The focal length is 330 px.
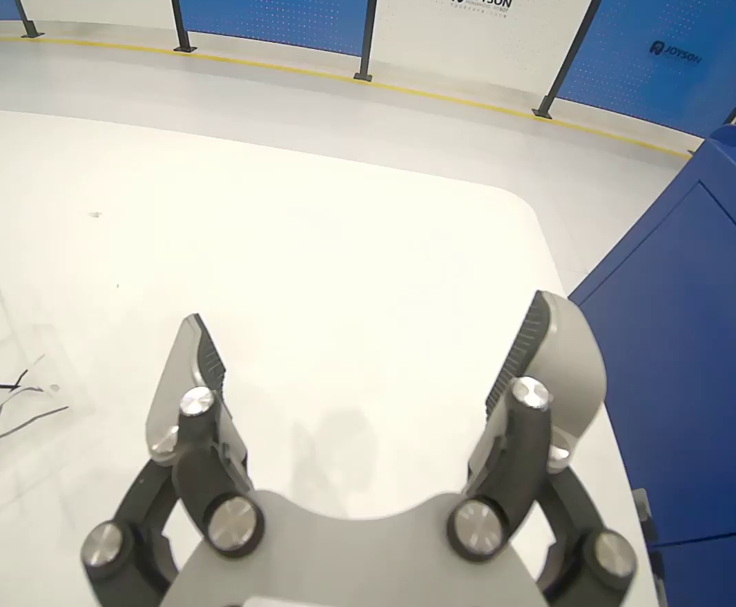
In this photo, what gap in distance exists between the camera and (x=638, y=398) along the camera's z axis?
1.039ft

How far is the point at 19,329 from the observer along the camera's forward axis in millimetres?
220

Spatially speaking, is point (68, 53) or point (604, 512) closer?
point (604, 512)

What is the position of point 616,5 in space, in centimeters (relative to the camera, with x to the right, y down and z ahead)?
(169.2, -201.5, 211.1)

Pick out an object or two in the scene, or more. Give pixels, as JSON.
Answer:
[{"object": "clear flat tray", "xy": [4, 394]}]

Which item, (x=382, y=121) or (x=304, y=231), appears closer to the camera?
(x=304, y=231)

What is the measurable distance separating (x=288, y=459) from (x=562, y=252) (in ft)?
5.597

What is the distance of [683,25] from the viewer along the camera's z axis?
6.969 ft

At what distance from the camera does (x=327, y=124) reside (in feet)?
6.798

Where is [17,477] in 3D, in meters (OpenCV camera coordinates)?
(-0.202, 0.101, 0.165)

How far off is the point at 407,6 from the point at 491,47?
699 millimetres

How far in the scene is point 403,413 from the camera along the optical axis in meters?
0.234

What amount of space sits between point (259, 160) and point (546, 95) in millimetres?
3139

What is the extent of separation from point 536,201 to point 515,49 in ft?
4.974

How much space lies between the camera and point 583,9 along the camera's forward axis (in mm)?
2178

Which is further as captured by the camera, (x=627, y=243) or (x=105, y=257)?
(x=627, y=243)

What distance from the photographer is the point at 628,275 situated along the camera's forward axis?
1.207 ft

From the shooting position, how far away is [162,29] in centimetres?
241.7
